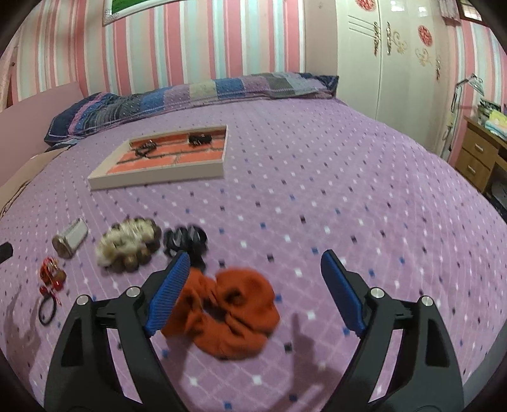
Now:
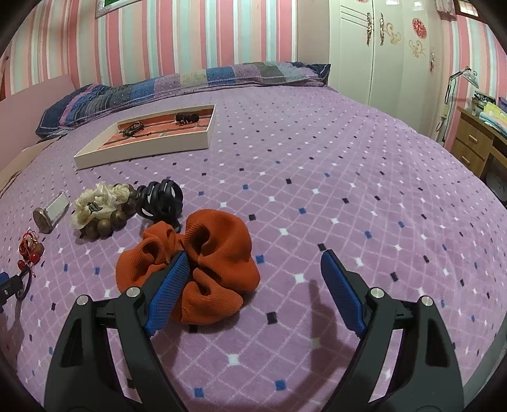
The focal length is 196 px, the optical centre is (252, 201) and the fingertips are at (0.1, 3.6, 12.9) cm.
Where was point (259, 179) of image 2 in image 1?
[275, 217]
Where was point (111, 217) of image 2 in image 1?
[137, 255]
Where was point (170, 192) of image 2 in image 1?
[197, 237]
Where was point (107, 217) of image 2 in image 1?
[133, 255]
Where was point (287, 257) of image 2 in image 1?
[301, 295]
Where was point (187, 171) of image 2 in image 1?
[206, 204]
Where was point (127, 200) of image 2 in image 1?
[152, 239]
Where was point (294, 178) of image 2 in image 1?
[307, 216]
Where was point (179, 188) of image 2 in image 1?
[203, 231]
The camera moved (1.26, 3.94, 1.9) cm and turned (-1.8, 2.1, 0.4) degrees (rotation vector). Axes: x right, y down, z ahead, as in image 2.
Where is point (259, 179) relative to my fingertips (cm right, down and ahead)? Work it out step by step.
Same point in image 1: (275, 217)
Lens distortion: small
Without the rotation = (275, 217) rotated by (1.8, -2.1, -0.4) degrees = (268, 211)
Parallax in y = 211 - 179 = 32 px
Pixels from centre = 211 - 201 = 10 px
Depth = (focal length * move down - pixels from centre * move ahead) / parallax = (196 * 3.94 - 10 * 1.9) / 32 = (772.24 - 19) / 32 = 753.24 / 32 = 23.5 cm
Right of the camera = (x - centre x) * depth / focal length = (259 - 252) * 23.5 / 196 = 0.8 cm
Down from the camera = (y - centre y) * depth / focal length = (179 - 201) * 23.5 / 196 = -2.6 cm
Offset = (right, down, depth) - fingertips = (0.8, -2.6, 23.5) - (0.1, 3.6, 12.9) = (0.7, -6.2, 10.6) cm
Between the fingers? no
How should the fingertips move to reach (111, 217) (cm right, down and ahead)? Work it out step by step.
Same point in image 1: (137, 255)
Lens distortion: too large to triangulate
Estimated depth: about 17.2 cm
Right of the camera: about -15.4 cm
Down from the camera: about 1.7 cm
Offset = (right, down, depth) - fingertips = (-15.4, 1.7, 17.2) - (0.1, 3.6, 12.9) = (-15.5, -1.9, 4.3) cm
Between the fingers? no
